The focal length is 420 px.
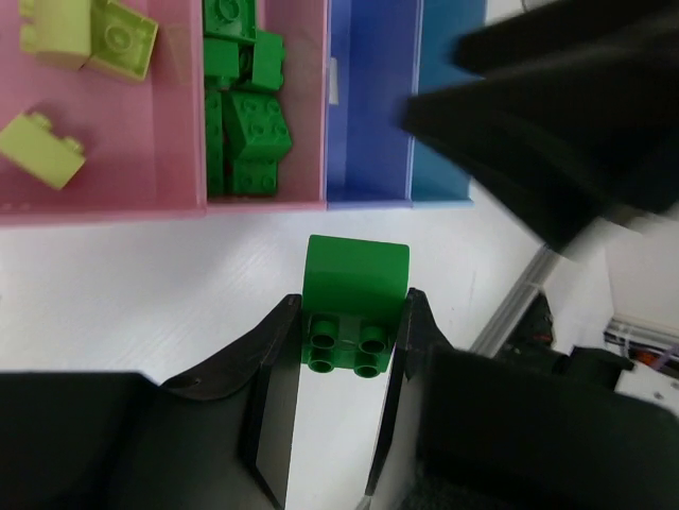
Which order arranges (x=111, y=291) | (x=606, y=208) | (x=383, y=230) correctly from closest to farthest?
(x=606, y=208)
(x=111, y=291)
(x=383, y=230)

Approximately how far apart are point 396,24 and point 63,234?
0.807 ft

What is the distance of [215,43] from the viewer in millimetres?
230

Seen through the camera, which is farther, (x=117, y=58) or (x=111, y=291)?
(x=111, y=291)

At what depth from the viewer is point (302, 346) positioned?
0.14 metres

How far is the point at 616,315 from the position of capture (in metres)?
0.80

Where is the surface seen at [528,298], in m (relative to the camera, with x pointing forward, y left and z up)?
(0.575, -0.262, -0.054)

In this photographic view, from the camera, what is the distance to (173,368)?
284 millimetres

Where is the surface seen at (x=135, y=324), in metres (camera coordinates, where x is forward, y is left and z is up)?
(0.264, 0.130, -0.042)

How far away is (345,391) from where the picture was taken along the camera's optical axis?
0.39m

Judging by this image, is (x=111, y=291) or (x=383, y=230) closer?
(x=111, y=291)

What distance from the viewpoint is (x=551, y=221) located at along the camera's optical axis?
0.14m

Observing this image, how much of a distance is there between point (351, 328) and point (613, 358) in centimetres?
45.3

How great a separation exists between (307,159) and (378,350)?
151 mm

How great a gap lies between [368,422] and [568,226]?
33.3 centimetres

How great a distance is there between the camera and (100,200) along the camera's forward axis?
236 millimetres

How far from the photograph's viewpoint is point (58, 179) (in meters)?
0.20

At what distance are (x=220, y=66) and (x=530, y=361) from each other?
509mm

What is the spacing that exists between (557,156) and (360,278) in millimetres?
74

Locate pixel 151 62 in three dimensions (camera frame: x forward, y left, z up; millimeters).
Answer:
(236, 108, 112)

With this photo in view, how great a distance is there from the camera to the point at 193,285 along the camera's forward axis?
0.28 meters

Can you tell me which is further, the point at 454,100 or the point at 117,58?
the point at 117,58

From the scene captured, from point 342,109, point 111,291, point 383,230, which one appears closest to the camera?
point 111,291
